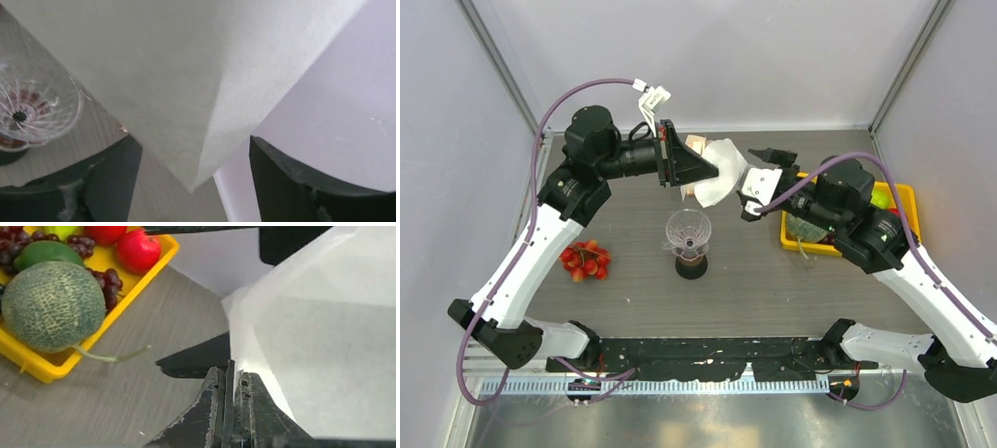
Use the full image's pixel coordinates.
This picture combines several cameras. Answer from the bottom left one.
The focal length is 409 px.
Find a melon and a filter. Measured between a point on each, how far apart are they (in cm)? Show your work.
Melon: pixel (50, 304), depth ≈ 47.0 cm
Filter: pixel (357, 335), depth ≈ 17.5 cm
Gap in the image plane ≈ 27.4 cm
Depth gap = 47.0 - 17.5 = 29.5 cm
Straight-line distance = √(gap in the image plane² + depth gap²) = √(27.4² + 29.5²) = 40.3 cm
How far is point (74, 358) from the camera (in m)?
0.534
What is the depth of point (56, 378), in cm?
51.4
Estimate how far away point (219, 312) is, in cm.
83.8
